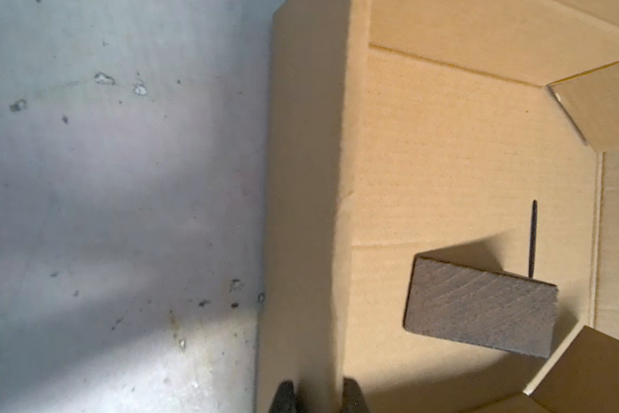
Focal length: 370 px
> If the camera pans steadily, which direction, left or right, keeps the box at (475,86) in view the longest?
Right.
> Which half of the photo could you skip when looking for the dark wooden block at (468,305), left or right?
Left.
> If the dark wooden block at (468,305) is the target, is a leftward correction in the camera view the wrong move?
Yes.
